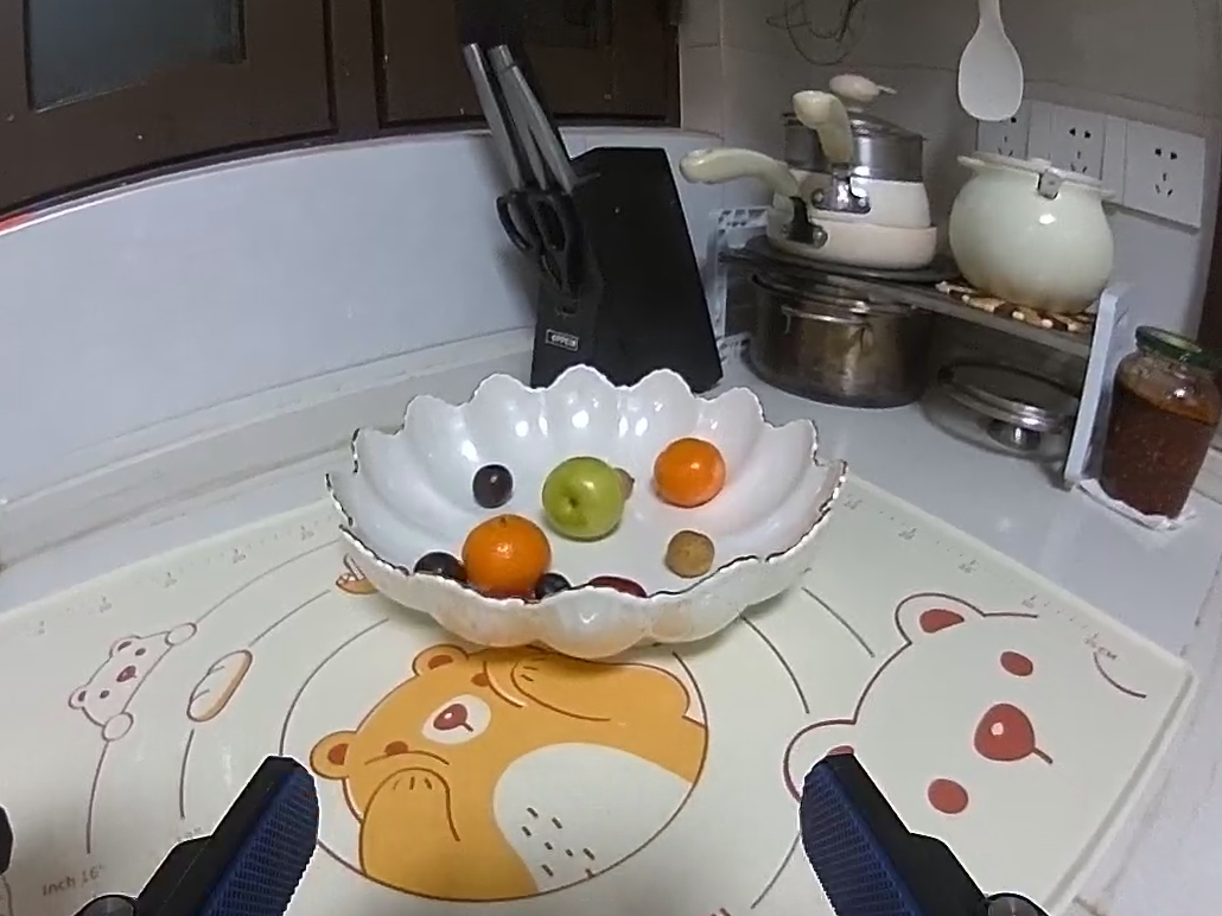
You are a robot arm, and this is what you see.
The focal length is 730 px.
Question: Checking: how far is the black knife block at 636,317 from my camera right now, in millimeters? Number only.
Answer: 585

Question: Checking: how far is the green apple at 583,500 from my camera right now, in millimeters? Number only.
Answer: 417

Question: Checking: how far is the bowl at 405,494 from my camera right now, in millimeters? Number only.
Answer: 452

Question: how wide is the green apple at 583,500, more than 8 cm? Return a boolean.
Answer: False

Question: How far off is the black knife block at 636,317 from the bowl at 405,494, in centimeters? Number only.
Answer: 26.4

